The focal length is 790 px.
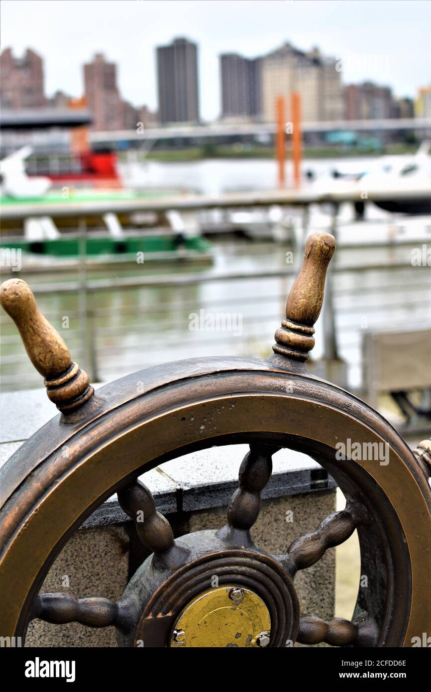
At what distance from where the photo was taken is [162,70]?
1455cm

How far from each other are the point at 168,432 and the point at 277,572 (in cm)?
32

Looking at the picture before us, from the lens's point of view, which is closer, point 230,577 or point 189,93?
point 230,577

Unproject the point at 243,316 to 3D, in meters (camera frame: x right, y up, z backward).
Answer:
(0.24, 0.26, -6.88)

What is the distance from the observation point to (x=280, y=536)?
1718mm

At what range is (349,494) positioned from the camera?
1301 millimetres

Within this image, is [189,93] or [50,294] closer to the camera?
[50,294]

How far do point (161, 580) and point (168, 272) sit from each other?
48.8ft

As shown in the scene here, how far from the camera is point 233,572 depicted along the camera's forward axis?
4.05ft

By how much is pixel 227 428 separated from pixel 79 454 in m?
0.22

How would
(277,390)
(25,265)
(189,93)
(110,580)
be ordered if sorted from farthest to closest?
(189,93) > (25,265) > (110,580) > (277,390)

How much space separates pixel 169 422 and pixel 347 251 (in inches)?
553

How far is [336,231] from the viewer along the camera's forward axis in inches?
193

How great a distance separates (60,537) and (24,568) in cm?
6

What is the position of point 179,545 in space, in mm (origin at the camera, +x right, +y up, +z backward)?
(-56, -312, -1242)

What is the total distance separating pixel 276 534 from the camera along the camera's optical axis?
1.71 m

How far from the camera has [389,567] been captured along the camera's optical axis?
130cm

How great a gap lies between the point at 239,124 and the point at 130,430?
28.1 meters

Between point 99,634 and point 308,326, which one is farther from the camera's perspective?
point 99,634

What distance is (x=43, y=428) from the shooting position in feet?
3.84

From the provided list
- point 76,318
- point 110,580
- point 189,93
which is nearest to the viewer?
point 110,580

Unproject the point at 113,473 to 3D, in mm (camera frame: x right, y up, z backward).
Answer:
(-141, -176, -1098)

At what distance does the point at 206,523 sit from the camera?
1.61 metres
